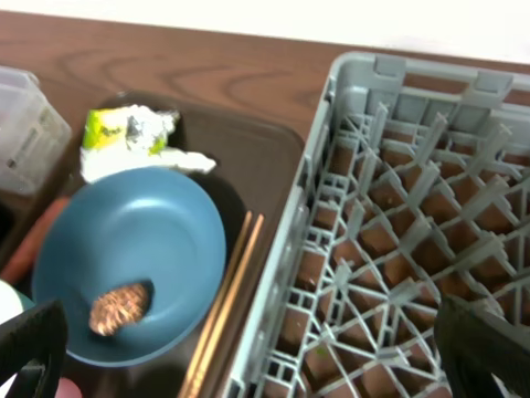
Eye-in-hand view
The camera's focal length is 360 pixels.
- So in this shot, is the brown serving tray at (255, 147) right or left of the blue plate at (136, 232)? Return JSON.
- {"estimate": "right"}
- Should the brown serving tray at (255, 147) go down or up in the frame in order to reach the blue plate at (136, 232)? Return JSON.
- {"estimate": "down"}
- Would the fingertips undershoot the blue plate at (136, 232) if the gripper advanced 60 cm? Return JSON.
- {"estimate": false}
